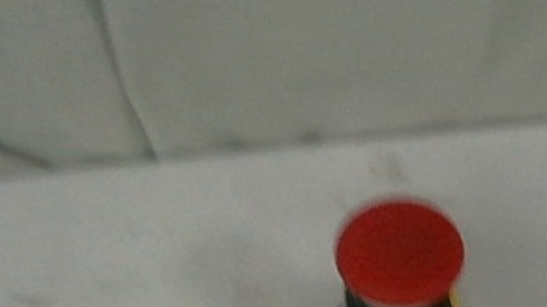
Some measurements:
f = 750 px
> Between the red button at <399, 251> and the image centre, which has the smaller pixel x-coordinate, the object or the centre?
the centre
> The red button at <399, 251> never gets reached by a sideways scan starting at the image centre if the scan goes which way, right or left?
left
